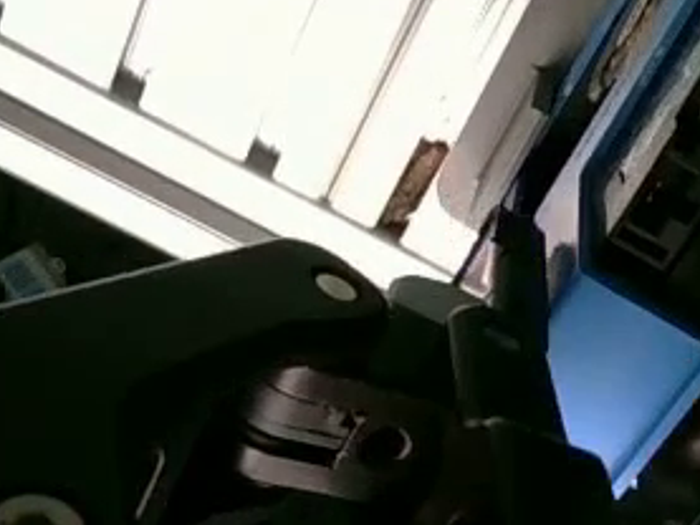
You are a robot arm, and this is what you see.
<question>Not the pixel distance, the real one: how far is the spot at x=94, y=395 from the spot at x=617, y=150? Use inches.</question>
<answer>About 3.3 inches.</answer>
<question>Find out if the spot at x=446, y=326 is farther than 1.9 inches from the camera
Reply YES or NO.</question>
<answer>YES.</answer>
<question>I want the one farther from the camera, the spot at x=362, y=286 or the spot at x=617, y=150.</question>
<answer>The spot at x=617, y=150.</answer>
